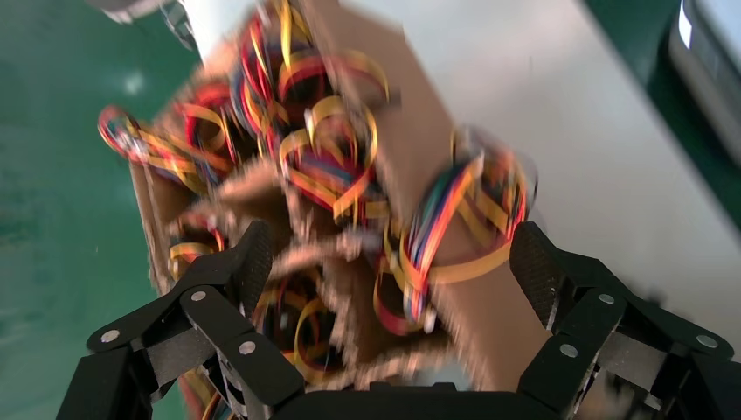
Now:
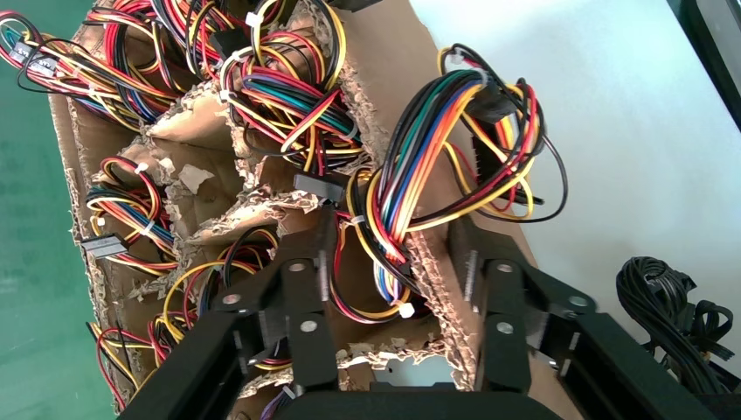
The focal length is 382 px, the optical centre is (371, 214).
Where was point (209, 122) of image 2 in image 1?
[266, 187]
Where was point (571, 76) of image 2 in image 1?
[550, 130]
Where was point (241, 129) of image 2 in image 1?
[294, 195]
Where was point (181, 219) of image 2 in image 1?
hidden
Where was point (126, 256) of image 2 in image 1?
hidden
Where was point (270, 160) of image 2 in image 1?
[315, 215]
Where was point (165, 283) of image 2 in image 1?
hidden
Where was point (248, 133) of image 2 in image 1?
[299, 199]
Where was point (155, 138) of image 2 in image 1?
[222, 201]
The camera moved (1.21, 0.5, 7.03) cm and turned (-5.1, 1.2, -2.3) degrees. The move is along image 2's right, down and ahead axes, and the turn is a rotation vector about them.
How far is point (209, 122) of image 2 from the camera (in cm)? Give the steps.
In image 1: (266, 187)
Lens distortion: small
Corrected for the turn = (266, 187) rotated by (5.1, -1.2, 2.3) degrees = (258, 148)
Disparity in x = 258 - 209 = 49 px
Pixels from centre = 258 - 371 = -113 px
Depth = (focal length * move right - pixels from centre * move ahead) / disparity = (382 * 1.21 - (-113) * 7.03) / 49 = (462.22 - (-794.39)) / 49 = 1256.61 / 49 = 25.6 cm
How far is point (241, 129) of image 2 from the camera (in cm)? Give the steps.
In image 1: (294, 195)
Lens distortion: small
Corrected for the turn = (294, 195) rotated by (5.1, -1.2, 2.3) degrees = (286, 157)
Disparity in x = 286 - 241 = 45 px
Pixels from centre = 286 - 371 = -85 px
Depth = (focal length * move right - pixels from centre * move ahead) / disparity = (382 * 1.21 - (-85) * 7.03) / 45 = (462.22 - (-597.55)) / 45 = 1059.77 / 45 = 23.6 cm
